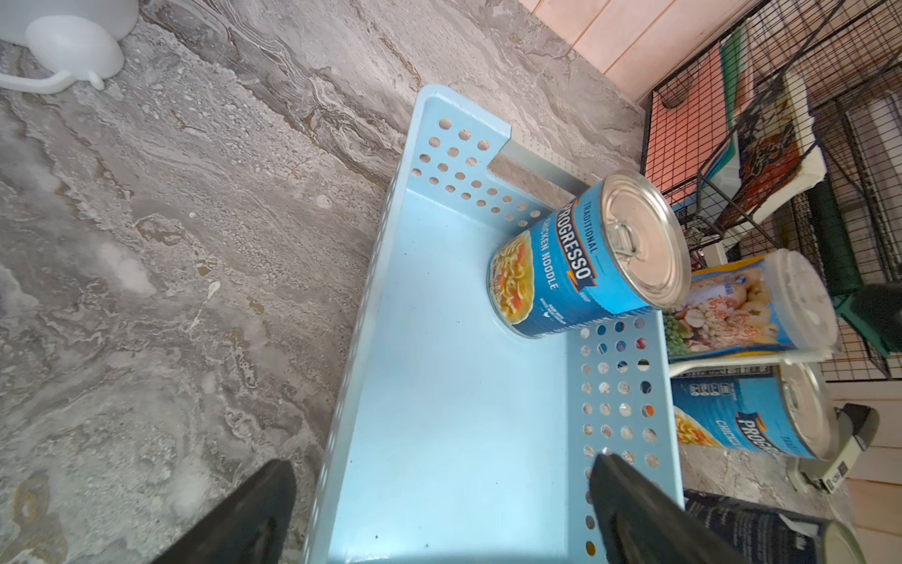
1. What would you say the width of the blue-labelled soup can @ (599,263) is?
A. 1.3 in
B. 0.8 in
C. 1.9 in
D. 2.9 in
D
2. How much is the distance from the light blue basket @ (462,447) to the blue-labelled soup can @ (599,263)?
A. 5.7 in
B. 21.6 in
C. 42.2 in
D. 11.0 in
A
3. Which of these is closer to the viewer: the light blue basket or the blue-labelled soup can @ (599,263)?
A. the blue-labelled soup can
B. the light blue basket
A
